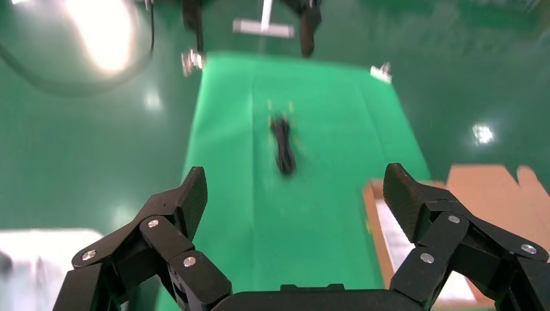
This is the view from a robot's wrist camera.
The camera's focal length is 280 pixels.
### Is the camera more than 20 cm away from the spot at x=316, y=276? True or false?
True

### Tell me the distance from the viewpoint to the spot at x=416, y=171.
58.2 cm

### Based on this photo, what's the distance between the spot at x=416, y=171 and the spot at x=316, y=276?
31.2 cm

